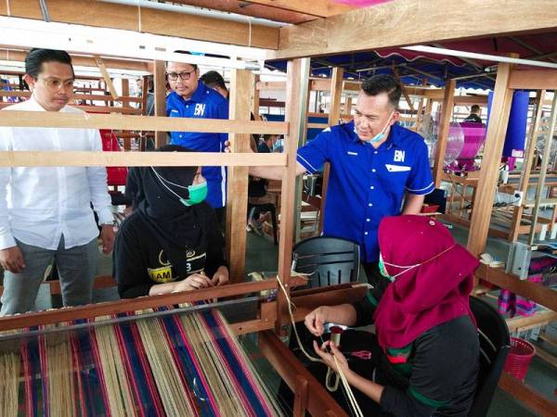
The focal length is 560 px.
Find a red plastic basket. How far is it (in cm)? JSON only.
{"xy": [519, 358], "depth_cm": 310.6}
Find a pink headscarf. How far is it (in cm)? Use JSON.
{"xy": [421, 281], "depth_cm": 187.3}
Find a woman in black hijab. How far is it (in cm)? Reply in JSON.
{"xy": [168, 233], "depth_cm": 239.4}
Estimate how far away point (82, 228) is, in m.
2.646
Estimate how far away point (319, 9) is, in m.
1.600
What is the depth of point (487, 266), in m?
2.889
